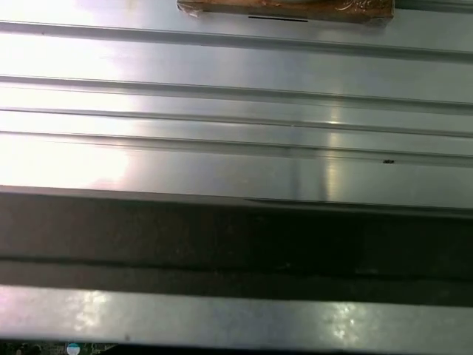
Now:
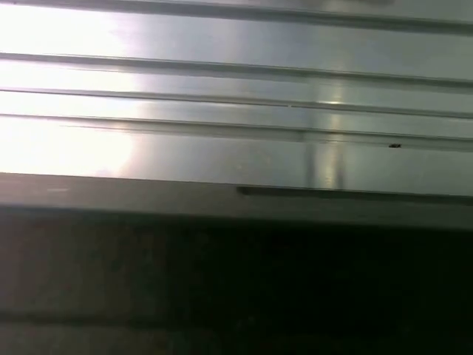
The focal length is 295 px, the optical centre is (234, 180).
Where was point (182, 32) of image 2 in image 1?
[183, 58]
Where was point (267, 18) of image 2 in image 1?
[268, 46]
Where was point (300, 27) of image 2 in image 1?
[300, 55]
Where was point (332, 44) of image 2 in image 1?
[332, 71]
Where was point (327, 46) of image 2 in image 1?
[327, 74]
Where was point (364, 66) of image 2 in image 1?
[364, 93]
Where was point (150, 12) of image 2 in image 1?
[152, 39]
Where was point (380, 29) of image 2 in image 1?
[378, 58]
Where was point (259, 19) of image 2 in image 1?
[259, 47]
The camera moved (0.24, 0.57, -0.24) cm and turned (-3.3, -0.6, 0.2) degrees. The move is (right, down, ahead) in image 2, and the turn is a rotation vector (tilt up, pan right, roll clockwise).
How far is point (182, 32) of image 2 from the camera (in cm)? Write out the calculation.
Match in image 1: (183, 58)
Lens distortion: small
Corrected for the turn = (183, 58) rotated by (3.3, 0.6, -0.2) degrees = (184, 38)
Parallax in y = 38 - 32 = 6 px, too small to triangulate
Depth by eye ≈ 19.3 cm
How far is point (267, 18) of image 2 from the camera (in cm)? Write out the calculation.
Match in image 1: (268, 46)
Lens distortion: small
Corrected for the turn = (268, 46) rotated by (3.3, 0.6, -0.2) degrees = (272, 25)
Parallax in y = 25 - 18 = 7 px, too small to triangulate
Depth by eye ≈ 19.4 cm
